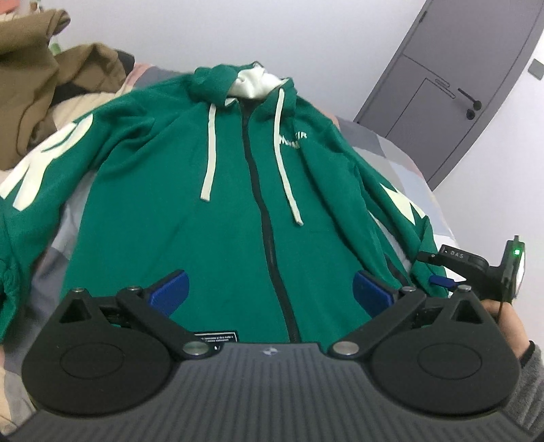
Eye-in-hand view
> Depth reading at point column 304, row 108 (inches)?
25.1 inches
> If I'm looking through this camera, how far away is point column 73, row 105 (inches)?
16.4 inches
> How much distance separates the camera from point column 311, row 258 (inches)?
15.0 inches
> Can you see whether point column 205, row 124 or point column 182, row 216 is farther from the camera?
point column 205, row 124
> Estimate the camera's range to point column 404, row 47. Report lengths in inches.
54.5 inches
> What's the range from the camera to point column 378, row 49 (inches)?
56.9 inches
